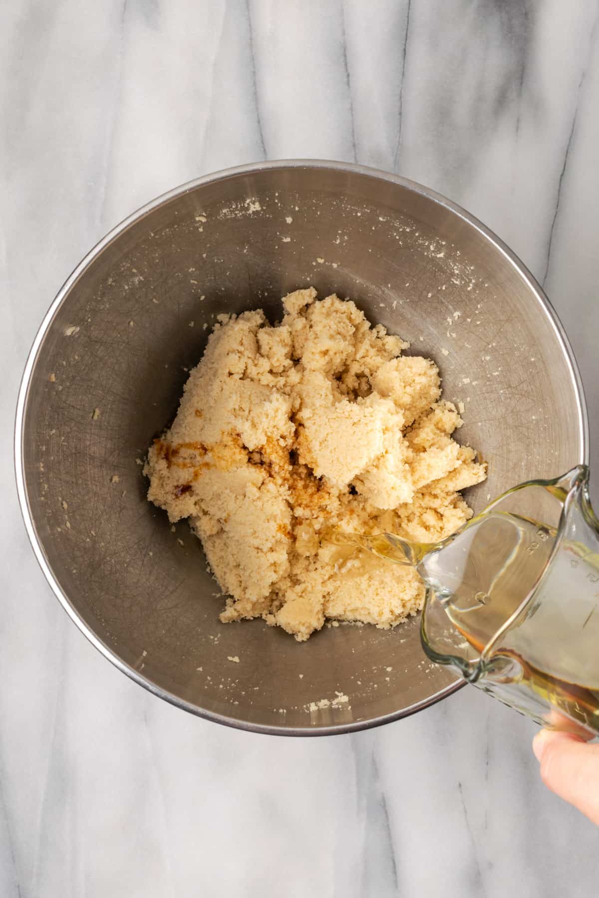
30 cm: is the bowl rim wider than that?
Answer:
no
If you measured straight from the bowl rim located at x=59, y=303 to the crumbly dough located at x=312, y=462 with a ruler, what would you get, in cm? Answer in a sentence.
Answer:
That's roughly 12.3 cm.
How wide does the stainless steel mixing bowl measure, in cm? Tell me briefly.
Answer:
Something like 23.1 cm.
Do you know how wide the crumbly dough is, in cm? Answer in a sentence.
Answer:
My estimate is 14.1 cm.
